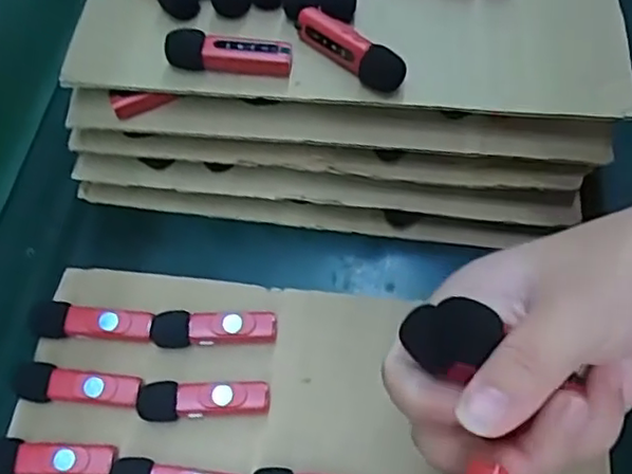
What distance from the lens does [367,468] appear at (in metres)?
0.32

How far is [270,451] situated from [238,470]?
0.71 inches

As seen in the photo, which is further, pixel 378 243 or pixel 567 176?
pixel 378 243

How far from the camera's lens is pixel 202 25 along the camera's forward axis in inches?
14.36

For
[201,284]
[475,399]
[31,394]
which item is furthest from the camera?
[201,284]

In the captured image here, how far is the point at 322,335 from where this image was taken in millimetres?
359

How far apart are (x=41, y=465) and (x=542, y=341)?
24.3cm

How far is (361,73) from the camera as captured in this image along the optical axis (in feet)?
1.11

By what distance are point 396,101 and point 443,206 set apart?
7.2 centimetres

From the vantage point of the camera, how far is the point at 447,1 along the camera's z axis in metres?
0.38

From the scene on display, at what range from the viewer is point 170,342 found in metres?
0.35

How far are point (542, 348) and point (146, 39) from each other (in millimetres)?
260

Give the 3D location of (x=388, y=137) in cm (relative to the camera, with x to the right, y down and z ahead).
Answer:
(3.8, -5.3, 35.1)

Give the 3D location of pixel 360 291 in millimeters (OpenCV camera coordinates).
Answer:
(25, 31, 374)

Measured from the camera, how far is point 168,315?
35.5 centimetres

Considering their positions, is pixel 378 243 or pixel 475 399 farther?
pixel 378 243

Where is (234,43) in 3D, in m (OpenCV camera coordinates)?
(-0.041, -0.098, 0.336)

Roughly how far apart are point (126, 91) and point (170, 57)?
0.101 ft

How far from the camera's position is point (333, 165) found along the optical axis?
0.37 metres

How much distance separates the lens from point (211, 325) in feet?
1.14

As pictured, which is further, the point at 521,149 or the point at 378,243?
the point at 378,243

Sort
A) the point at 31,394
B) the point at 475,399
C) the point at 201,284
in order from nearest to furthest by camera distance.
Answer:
the point at 475,399 < the point at 31,394 < the point at 201,284
